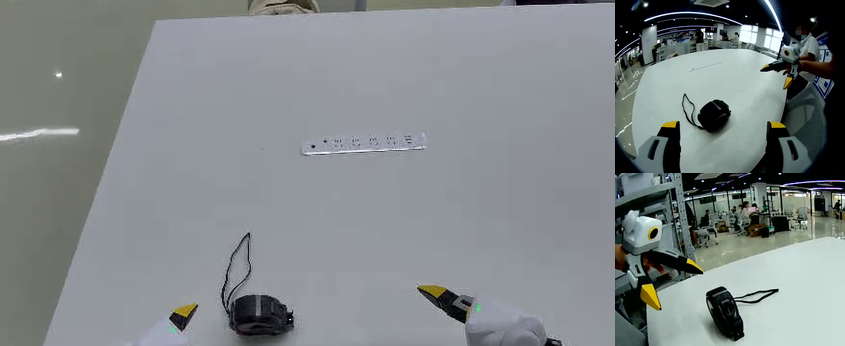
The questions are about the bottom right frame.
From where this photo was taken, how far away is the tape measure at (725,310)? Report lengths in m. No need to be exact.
Depth: 0.29 m.
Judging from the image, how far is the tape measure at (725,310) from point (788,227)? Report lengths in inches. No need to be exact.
I get 224 in.
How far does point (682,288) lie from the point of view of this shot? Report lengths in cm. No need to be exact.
Looks like 57 cm.
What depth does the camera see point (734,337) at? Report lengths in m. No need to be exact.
Roughly 0.29 m from the viewpoint.
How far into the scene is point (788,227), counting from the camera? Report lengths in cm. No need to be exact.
545 cm or so.
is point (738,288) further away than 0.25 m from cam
yes
